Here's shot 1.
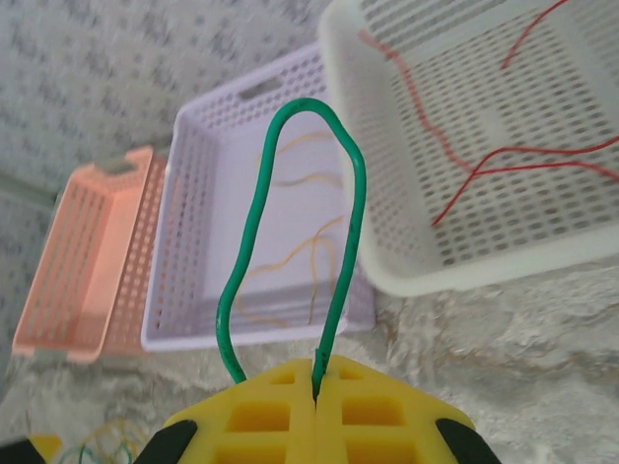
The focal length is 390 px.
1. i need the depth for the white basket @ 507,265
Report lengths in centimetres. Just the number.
24.6
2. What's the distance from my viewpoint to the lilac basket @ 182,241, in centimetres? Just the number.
49.8
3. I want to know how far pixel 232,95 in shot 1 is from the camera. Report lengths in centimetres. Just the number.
51.8
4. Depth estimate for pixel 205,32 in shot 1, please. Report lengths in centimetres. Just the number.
49.8
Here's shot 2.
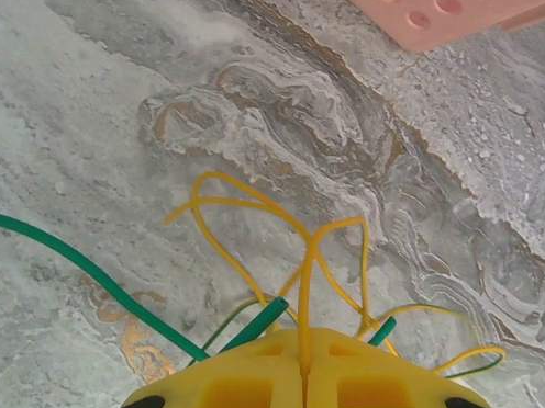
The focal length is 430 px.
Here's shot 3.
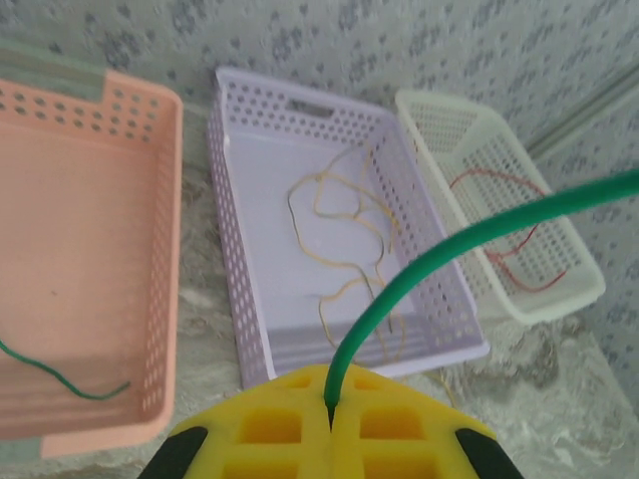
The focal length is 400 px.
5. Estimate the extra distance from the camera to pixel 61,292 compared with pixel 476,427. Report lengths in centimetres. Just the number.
25.0
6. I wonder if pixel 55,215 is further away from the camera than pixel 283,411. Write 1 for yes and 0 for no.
1
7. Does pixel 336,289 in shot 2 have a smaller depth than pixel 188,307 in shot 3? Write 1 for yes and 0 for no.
1
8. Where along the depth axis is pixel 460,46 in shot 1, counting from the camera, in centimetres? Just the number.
44.1
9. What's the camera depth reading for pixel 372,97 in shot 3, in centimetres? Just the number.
58.8
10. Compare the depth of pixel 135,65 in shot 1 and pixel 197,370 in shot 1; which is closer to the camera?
pixel 197,370 in shot 1
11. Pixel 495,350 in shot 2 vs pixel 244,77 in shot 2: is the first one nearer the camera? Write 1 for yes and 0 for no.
0
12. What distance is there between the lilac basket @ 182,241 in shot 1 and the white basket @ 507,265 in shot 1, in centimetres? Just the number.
38.5
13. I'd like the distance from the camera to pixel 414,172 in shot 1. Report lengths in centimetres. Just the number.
41.2
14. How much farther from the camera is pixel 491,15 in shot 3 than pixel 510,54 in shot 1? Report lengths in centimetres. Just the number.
10.3
